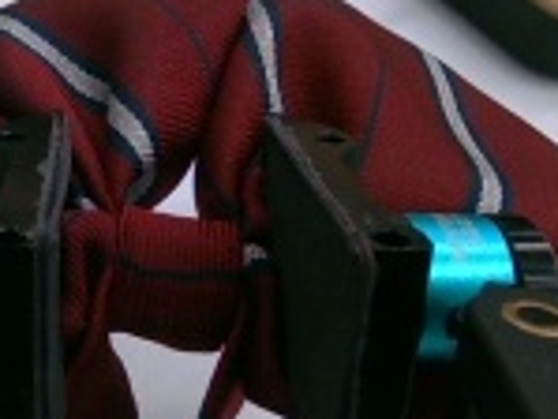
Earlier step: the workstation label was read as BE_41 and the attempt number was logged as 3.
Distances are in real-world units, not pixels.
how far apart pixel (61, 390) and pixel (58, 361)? 0.004 m
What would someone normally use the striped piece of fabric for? It looks like a necktie, which is normally worn around the neck as part of formal clothing.
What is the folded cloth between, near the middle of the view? Between two black gripper jaws
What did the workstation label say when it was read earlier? The workstation label said BE_41.
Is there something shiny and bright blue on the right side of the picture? Yes, there is a shiny bright blue part on the right.
